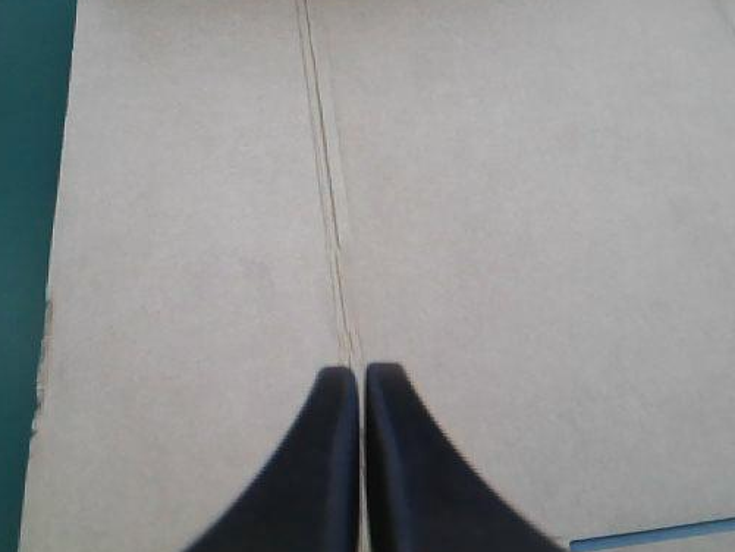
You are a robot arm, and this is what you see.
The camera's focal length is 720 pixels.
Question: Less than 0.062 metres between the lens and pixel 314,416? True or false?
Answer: False.

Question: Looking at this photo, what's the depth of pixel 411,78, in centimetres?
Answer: About 31.2 centimetres.

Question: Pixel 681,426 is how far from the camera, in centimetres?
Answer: About 24.8 centimetres.

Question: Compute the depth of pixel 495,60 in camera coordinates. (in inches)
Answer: About 12.5 inches.

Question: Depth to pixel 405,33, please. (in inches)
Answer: About 12.6 inches.

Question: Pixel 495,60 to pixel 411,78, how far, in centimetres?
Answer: About 3.8 centimetres.

